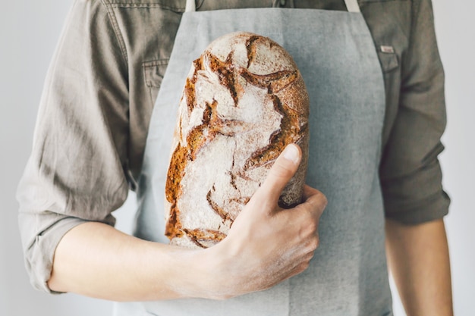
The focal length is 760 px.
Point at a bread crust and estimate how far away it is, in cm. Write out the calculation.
Pixel: (233, 135)
Opposite edges: (190, 247), (269, 39)
Size in pixels = √((269 − 190)² + (247 − 39)²) = 222 px
True size ≈ 24.5 cm
Depth = focal length × true size / size in pixels = 760 × 24.5 / 222 = 83.9 cm
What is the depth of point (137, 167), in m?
1.016
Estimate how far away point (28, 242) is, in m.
0.932
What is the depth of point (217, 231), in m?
0.839
